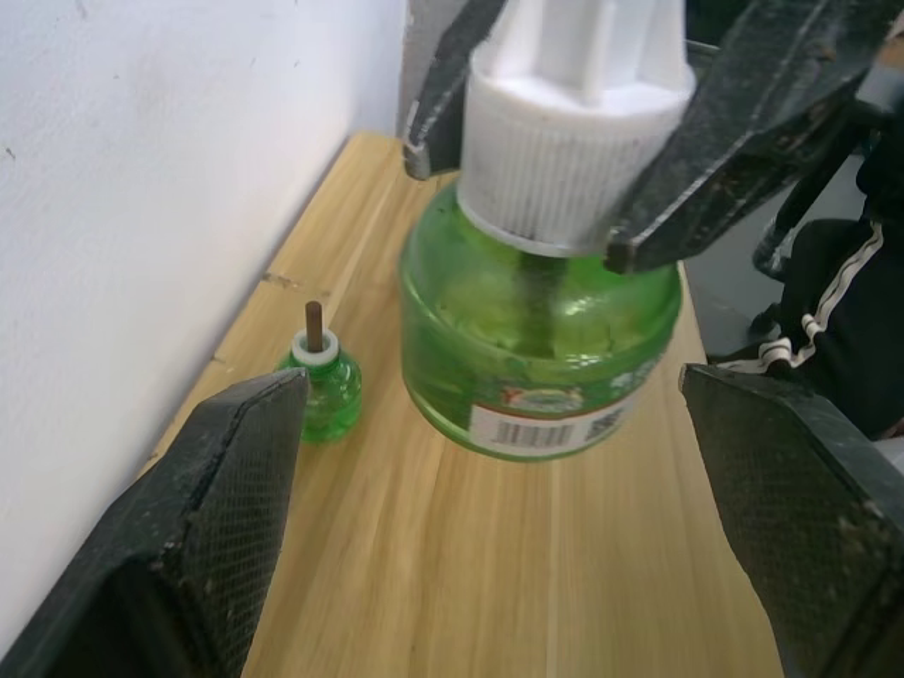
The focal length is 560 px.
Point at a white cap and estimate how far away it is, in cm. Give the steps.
Position in the image: (582, 84)
Edge pixels: (465, 114), (670, 133)
Apparent size = √((670 − 465)² + (133 − 114)²) = 206 px
True size ≈ 2.4 cm
Distance = focal length × true size ÷ apparent size = 560 × 2.4 ÷ 206 = 6.5 cm
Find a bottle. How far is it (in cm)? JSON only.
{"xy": [334, 373], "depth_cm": 25.3}
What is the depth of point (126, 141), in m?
0.20
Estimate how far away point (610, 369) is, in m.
0.09
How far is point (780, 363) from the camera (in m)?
0.73
